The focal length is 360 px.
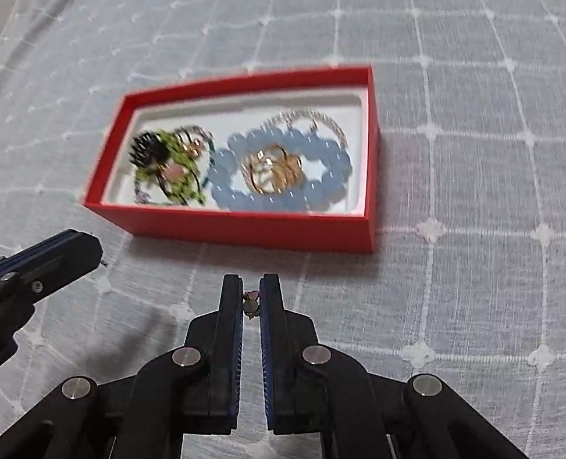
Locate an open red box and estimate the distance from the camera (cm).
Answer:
(252, 230), 19.2 cm

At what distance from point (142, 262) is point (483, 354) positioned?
0.742 ft

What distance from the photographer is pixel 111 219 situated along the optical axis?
0.225 m

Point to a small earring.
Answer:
(250, 302)

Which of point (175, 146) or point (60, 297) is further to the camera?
point (60, 297)

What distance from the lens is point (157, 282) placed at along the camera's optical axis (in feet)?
0.762

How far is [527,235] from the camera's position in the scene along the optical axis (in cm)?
17.2

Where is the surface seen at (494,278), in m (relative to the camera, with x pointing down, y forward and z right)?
(0.029, 0.171, 0.116)

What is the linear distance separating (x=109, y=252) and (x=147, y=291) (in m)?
0.053

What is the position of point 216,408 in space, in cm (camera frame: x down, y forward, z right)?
(3.9, 6.9, -1.3)

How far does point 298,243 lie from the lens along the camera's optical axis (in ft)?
0.662

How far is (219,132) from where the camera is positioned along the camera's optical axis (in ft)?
0.730

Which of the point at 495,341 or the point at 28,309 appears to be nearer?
the point at 28,309

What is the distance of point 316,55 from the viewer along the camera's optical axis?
27.3cm

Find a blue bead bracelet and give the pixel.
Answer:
(280, 174)

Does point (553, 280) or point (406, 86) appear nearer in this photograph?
point (553, 280)

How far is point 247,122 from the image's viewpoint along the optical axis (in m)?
0.218

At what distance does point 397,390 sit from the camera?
0.242 feet

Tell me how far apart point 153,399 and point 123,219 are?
175mm

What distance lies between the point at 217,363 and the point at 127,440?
30mm
